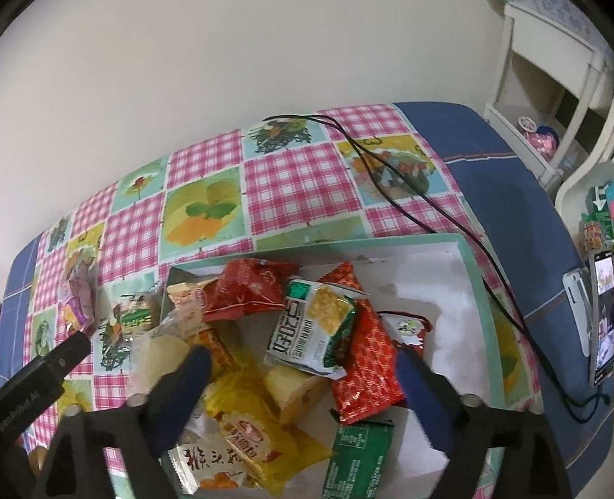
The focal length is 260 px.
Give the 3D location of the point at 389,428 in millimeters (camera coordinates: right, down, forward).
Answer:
(62, 129, 148)

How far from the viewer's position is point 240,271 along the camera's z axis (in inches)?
7.36

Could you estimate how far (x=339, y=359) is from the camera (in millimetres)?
165

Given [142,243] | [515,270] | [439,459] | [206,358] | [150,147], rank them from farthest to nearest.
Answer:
[150,147] → [142,243] → [515,270] → [439,459] → [206,358]

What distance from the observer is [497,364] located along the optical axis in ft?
0.501

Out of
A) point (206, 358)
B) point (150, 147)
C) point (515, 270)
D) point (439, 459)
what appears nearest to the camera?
point (206, 358)

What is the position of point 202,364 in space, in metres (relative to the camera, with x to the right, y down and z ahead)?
(-0.040, 0.044, 0.085)

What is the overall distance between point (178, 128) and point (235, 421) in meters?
0.413

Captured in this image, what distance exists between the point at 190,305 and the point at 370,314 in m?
0.145

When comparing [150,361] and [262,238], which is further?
[262,238]

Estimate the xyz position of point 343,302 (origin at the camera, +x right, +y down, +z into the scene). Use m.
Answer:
(0.025, 0.036, 0.172)

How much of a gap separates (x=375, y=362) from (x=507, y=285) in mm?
174

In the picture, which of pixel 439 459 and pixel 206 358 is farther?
pixel 439 459

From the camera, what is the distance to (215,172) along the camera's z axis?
328mm

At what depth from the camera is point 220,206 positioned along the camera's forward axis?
0.294 meters

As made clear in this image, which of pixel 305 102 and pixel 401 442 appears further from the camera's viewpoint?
pixel 305 102

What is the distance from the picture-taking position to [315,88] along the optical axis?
35.3cm

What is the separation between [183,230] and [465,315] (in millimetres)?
319

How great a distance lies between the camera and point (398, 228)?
256mm

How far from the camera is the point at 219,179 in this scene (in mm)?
319

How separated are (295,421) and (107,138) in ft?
1.619

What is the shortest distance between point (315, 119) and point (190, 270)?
0.277 meters

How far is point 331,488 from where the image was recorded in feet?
0.406
